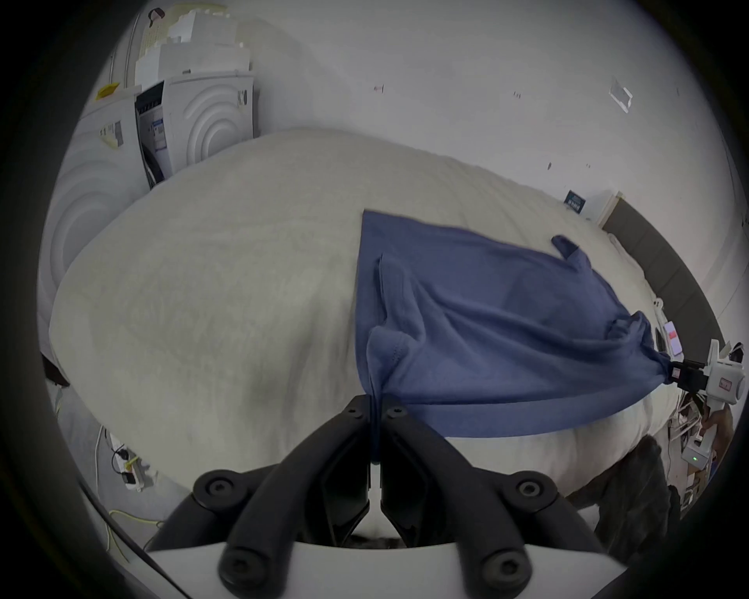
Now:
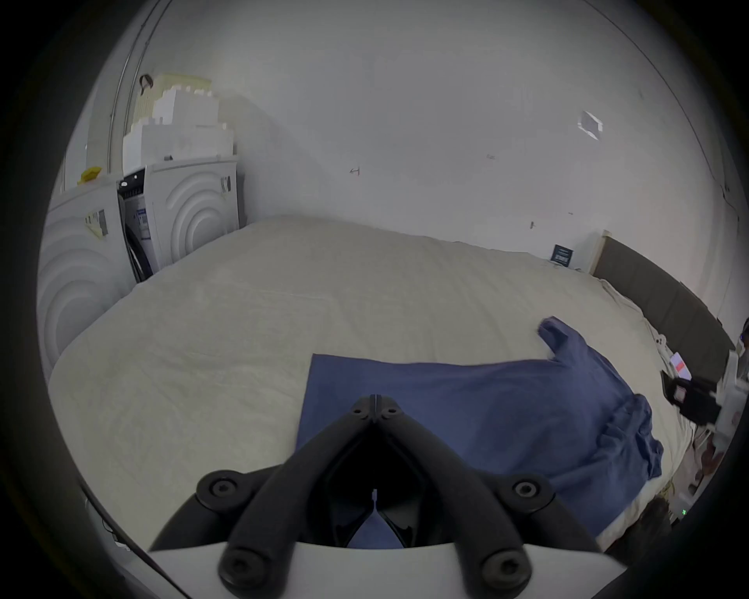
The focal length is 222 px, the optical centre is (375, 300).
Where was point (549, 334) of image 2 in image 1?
[561, 244]
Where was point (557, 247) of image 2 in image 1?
[571, 193]
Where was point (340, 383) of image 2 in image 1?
[386, 231]
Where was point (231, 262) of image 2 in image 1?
[257, 156]
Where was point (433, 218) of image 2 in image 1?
[454, 140]
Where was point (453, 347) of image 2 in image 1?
[481, 227]
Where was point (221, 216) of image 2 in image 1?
[236, 128]
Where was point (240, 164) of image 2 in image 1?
[257, 80]
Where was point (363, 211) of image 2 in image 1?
[383, 126]
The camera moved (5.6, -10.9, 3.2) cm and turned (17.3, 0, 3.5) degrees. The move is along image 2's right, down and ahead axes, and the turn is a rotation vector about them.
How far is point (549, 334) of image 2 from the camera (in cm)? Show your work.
Match in image 1: (561, 244)
Lens distortion: too large to triangulate
Depth ≈ 38.3 cm
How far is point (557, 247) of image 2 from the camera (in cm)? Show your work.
Match in image 1: (571, 193)
Lens distortion: too large to triangulate
Depth ≈ 101.3 cm
